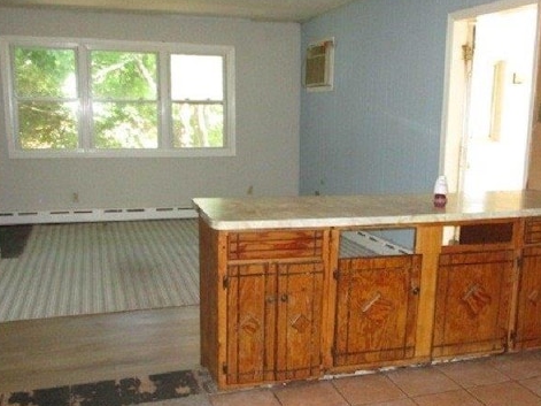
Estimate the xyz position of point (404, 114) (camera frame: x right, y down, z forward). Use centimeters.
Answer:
(118, -78, 471)

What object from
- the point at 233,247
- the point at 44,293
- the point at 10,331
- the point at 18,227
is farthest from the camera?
the point at 18,227

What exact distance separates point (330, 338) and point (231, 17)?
5.17 m

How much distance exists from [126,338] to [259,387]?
43.0 inches

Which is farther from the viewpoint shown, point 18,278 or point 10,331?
point 18,278

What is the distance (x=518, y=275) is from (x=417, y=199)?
659 mm

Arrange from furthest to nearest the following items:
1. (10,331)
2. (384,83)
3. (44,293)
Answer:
(384,83) → (44,293) → (10,331)

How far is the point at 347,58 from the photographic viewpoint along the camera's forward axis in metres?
5.75

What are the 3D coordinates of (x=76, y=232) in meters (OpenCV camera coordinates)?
(-2.16, 0.33, 6.18)

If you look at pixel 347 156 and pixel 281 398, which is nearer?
pixel 281 398

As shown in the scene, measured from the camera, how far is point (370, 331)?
8.73 feet

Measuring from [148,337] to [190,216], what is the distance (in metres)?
3.76

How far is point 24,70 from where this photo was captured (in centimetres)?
645

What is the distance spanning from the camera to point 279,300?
2505mm

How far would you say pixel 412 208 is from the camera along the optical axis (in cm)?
270

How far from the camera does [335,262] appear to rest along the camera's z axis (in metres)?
2.55

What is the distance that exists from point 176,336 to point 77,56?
14.3ft

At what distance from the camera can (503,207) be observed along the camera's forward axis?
2769 mm

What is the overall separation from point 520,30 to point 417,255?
3819 mm

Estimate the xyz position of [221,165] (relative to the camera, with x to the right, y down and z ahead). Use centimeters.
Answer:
(-64, -50, 716)

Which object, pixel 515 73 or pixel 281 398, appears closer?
pixel 281 398

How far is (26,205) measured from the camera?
660 cm

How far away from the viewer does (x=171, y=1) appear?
18.9 ft
